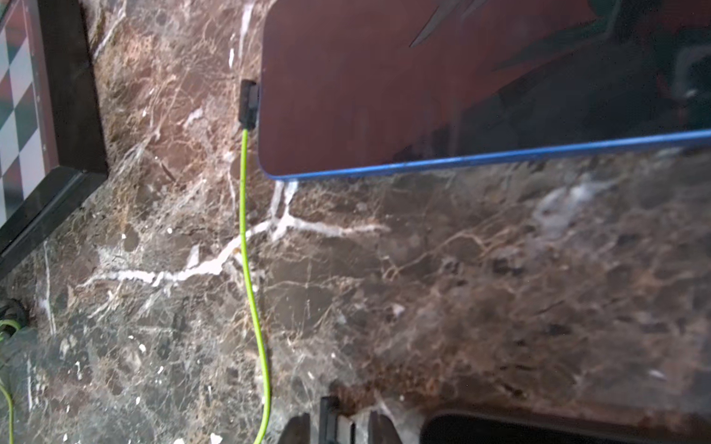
(1) The dark plug seen at x=328, y=431 is how far from the camera? In inches, please. Return JSON.
Solution: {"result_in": 4.3}
(2) So how far away from us is the surface at x=367, y=390 in this picture? In inches, please. Return JSON.
Solution: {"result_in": 4.3}
(3) Pick the nearer of the surface at x=378, y=278 and the surface at x=683, y=259. Return JSON.
Solution: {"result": "surface at x=683, y=259"}
(4) From the camera's viewpoint, is the surface at x=83, y=93 closer in than the surface at x=163, y=232? Return JSON.
Solution: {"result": false}
(5) quick check: the surface at x=411, y=134 or the surface at x=51, y=422 closer to cam? Return JSON.
Solution: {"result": "surface at x=411, y=134"}
